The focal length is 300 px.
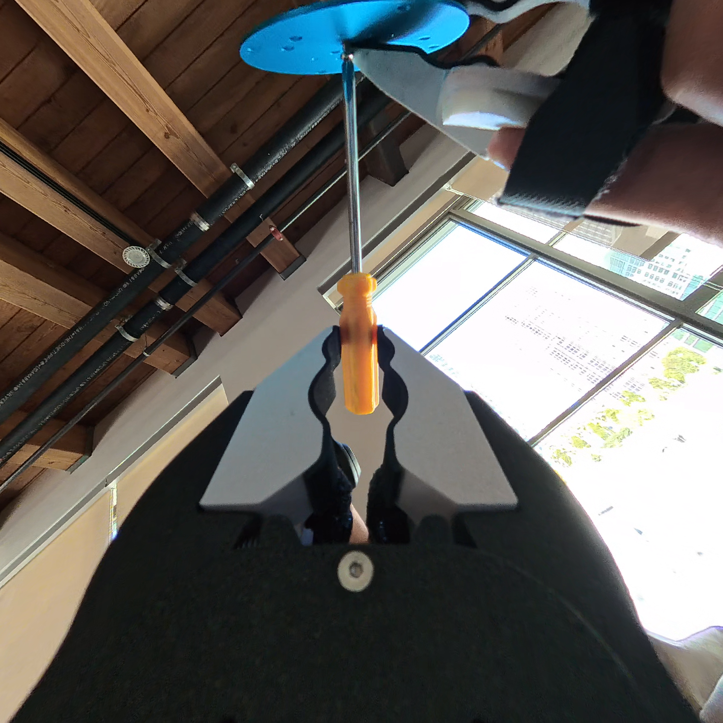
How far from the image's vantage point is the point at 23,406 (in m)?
2.337

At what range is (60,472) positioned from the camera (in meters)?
2.644

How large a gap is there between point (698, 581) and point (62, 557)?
361.0 centimetres

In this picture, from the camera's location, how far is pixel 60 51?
1.477 meters

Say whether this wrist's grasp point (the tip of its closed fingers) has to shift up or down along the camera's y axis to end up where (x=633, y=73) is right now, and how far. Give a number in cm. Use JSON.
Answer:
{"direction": "up", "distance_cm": 4.0}

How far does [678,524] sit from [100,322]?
2.955m

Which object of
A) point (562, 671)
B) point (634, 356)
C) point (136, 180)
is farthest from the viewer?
point (136, 180)

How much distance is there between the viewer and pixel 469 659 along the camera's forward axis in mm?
41

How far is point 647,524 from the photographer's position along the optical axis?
1.186 metres

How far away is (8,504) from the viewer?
2.814 m

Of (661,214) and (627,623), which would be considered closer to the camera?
(627,623)

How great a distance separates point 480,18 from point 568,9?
37.26 inches

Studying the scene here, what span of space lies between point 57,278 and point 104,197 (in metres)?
0.570

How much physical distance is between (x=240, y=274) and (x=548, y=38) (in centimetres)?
299.0

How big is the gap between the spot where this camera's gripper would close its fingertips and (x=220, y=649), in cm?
12.5

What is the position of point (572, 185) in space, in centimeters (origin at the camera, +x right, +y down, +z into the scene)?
(4.9, -4.1, 7.1)

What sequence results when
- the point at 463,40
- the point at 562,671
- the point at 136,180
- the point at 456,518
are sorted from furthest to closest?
the point at 463,40
the point at 136,180
the point at 456,518
the point at 562,671

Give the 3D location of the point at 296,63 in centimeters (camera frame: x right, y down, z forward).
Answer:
(-2.6, -12.1, 12.3)

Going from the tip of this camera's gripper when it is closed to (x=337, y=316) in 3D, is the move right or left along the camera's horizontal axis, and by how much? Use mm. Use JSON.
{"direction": "left", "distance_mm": 157}

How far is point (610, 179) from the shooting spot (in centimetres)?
6.7

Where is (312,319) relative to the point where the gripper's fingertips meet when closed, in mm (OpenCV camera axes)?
(-334, -271, 1913)

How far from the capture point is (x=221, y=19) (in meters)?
1.664

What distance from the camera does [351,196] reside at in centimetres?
13.6

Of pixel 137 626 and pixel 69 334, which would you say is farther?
pixel 69 334

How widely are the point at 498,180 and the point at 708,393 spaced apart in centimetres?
159.3

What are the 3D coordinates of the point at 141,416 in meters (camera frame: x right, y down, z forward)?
(-1.793, 0.447, 2.475)

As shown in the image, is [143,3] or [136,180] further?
[136,180]
